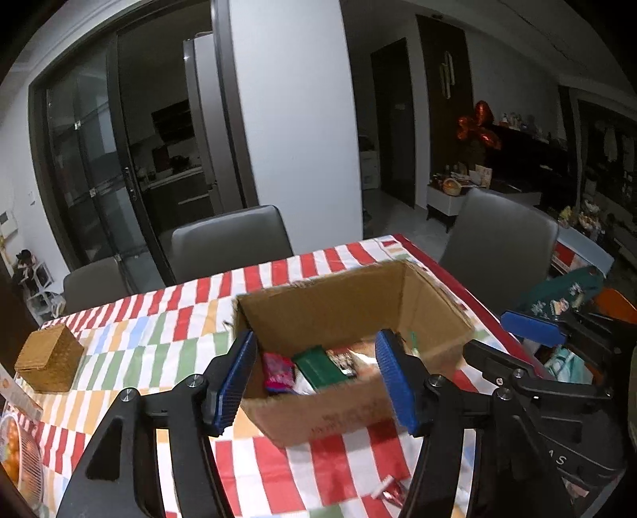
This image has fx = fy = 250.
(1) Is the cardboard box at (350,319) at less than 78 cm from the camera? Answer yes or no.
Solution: Yes
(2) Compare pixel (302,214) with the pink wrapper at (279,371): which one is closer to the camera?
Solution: pink wrapper at (279,371)
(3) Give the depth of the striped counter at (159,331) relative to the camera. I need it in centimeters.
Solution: 45.1
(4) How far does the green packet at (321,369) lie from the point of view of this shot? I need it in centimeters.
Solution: 31.5
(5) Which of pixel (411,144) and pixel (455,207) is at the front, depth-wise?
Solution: pixel (455,207)
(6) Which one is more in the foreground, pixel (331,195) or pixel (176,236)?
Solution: pixel (176,236)
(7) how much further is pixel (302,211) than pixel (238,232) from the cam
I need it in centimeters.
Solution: 66.8
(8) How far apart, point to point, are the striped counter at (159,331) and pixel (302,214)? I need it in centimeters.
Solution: 106.5
